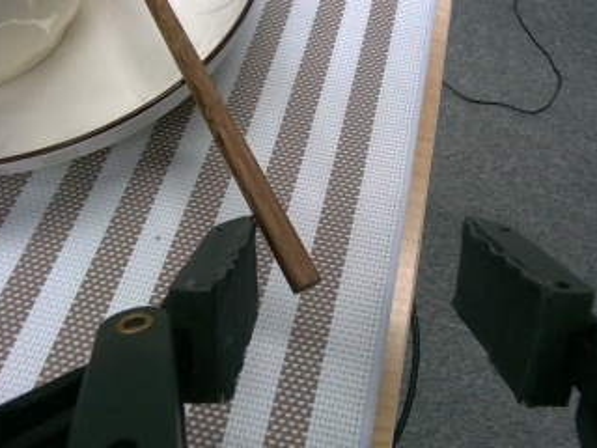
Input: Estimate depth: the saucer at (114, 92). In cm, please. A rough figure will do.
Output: About 15 centimetres
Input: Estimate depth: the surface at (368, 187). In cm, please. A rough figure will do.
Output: About 14 centimetres
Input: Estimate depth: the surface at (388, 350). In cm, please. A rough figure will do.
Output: About 14 centimetres
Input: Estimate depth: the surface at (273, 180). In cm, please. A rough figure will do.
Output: About 15 centimetres
